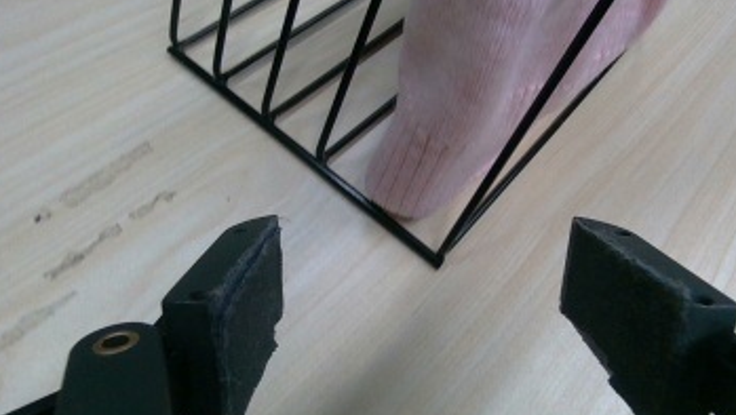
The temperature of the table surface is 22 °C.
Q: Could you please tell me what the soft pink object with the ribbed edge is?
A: It is a pink knitted fabric item, possibly a sock.
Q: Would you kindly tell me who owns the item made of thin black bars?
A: Sorry, I can't tell from the photo.
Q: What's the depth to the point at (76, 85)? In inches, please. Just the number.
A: 8.4
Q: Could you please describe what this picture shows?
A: A robot gripper's two dark jaws are open above a pale wood-grain surface, facing a black wire rack with a pink knitted item in it.
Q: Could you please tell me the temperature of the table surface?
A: The table surface is at 22 °C.
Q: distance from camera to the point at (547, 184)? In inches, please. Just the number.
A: 8.0
